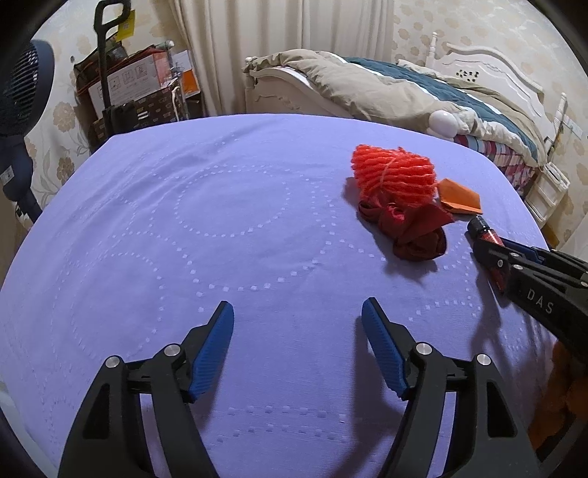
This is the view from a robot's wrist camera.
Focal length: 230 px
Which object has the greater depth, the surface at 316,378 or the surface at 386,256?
The surface at 386,256 is the farther one.
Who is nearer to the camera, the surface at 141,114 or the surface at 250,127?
The surface at 250,127 sits closer.
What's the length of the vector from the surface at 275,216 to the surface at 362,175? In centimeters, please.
Roughly 7.8 centimeters.
